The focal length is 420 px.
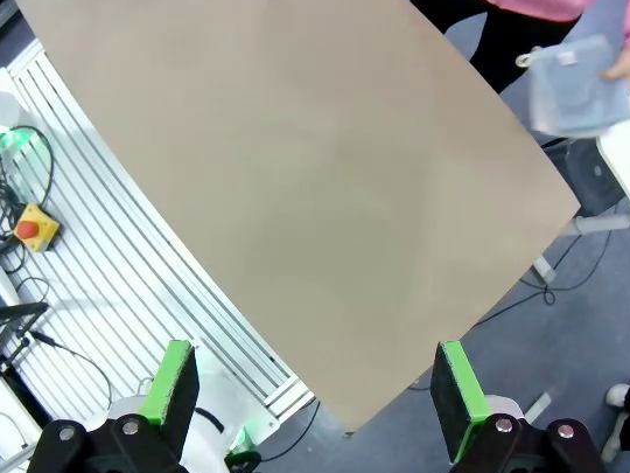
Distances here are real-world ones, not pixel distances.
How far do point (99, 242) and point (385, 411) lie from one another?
4.136 feet

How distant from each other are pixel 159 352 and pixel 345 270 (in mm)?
417

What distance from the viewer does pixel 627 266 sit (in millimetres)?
1619

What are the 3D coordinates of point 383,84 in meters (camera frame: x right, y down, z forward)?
(0.118, -0.262, 0.696)

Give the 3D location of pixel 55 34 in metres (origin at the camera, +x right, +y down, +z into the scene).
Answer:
(-0.525, -0.404, 0.671)

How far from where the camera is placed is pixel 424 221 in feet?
2.257

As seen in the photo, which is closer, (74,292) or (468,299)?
(468,299)

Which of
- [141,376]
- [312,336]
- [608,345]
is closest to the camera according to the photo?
[312,336]

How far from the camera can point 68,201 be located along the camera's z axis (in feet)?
2.609

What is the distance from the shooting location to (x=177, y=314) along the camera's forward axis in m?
0.795

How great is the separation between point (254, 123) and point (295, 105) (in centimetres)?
7.4

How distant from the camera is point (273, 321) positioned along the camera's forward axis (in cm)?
66.8

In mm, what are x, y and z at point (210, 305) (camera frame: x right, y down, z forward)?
(-203, 134, 801)

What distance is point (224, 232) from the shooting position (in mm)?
670

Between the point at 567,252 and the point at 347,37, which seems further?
the point at 567,252

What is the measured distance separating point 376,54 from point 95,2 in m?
0.571

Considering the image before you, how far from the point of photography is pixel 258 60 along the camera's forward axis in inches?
27.05

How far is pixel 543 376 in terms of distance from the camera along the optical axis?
157.8cm

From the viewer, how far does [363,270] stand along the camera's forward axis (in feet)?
2.227

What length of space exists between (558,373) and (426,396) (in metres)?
0.622

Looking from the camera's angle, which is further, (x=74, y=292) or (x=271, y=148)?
(x=74, y=292)

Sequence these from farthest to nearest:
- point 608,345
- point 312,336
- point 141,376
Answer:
point 608,345 > point 141,376 > point 312,336

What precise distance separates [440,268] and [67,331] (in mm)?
759
